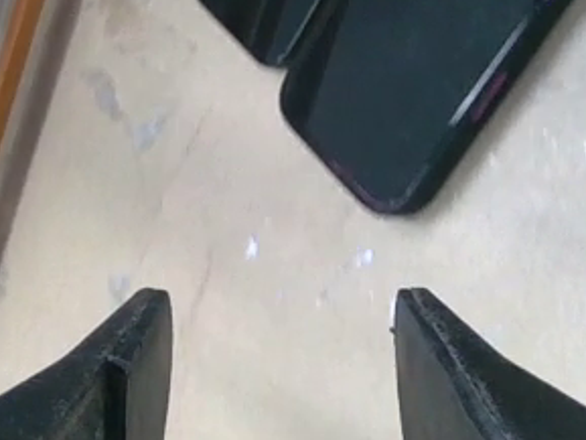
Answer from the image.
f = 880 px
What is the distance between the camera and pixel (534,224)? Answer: 26 centimeters
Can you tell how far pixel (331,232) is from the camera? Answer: 32 centimeters
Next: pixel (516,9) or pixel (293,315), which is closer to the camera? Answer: pixel (516,9)
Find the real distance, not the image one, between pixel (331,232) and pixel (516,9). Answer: 10 centimeters
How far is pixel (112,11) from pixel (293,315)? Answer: 18 centimeters
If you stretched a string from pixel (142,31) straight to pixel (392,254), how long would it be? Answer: 17 centimeters
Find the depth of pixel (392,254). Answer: 30 centimeters
